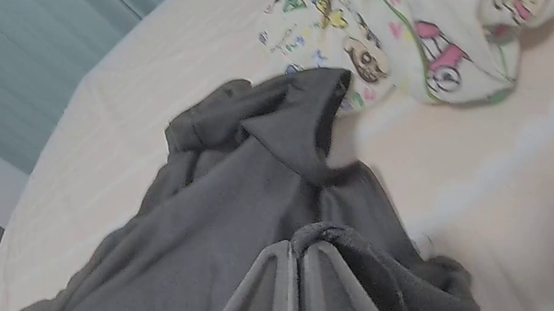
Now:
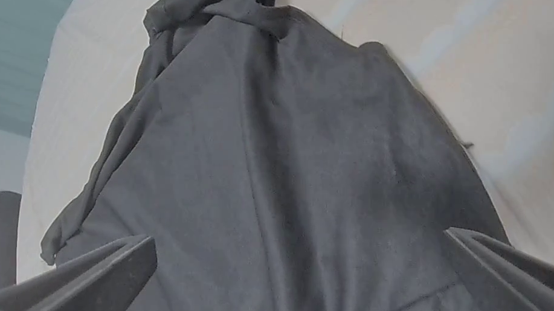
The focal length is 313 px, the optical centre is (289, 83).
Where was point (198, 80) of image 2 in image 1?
[220, 239]
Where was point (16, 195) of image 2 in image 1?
out of view
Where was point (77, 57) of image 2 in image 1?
[90, 124]
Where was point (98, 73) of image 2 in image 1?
[105, 157]
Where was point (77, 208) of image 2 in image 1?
out of view
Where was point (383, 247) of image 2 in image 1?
out of view
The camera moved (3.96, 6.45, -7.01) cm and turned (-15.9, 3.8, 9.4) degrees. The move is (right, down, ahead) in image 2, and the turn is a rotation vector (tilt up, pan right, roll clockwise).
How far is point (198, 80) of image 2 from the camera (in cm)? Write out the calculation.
Same point in image 1: (220, 239)
Lens distortion: too large to triangulate
Depth by eye ≈ 30.8 cm
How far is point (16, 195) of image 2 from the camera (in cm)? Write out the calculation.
Same point in image 1: out of view, so can't triangulate
Depth by eye ≈ 172.5 cm
